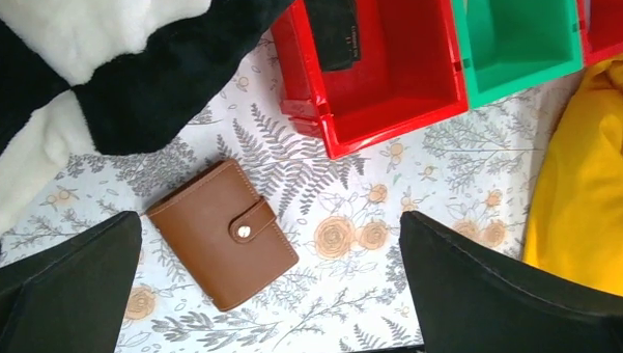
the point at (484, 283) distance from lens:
94 mm
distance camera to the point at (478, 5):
417 mm
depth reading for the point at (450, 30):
321 mm
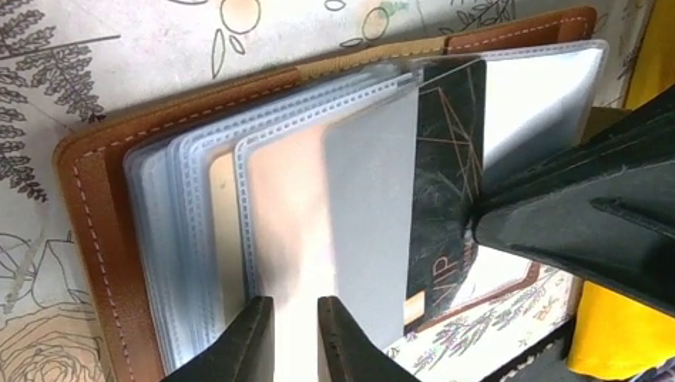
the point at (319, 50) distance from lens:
146 mm
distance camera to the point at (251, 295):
147 mm
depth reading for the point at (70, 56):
110 mm
